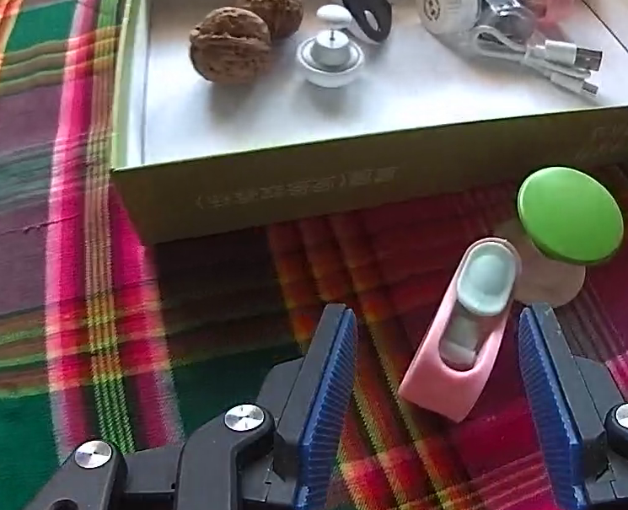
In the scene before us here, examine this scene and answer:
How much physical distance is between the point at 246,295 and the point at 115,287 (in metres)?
0.041

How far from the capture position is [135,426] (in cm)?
13.0

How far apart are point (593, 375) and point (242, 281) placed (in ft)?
0.326

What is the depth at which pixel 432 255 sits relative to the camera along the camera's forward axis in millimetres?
157

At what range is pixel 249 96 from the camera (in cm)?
18.8

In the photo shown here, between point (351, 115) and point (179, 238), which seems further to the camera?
point (351, 115)

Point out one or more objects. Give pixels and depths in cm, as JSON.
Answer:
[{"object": "plaid cloth", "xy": [15, 253], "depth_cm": 15.4}, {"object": "box", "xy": [352, 176], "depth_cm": 14.6}]

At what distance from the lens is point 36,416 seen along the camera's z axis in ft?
0.423

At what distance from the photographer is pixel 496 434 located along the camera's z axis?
0.129 m

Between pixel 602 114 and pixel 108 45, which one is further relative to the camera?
pixel 108 45

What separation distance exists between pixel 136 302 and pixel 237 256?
0.034 m

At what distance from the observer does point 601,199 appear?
0.132m

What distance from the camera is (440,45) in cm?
21.0

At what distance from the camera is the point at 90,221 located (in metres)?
0.161

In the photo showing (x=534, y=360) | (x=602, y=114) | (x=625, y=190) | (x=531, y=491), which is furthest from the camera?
(x=625, y=190)

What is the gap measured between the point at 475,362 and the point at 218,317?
71 mm

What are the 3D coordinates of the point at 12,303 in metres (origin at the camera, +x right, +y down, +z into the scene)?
(-0.097, 0.018, 0.146)

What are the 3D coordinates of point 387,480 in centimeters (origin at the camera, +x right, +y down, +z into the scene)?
(1.6, 5.8, 12.4)
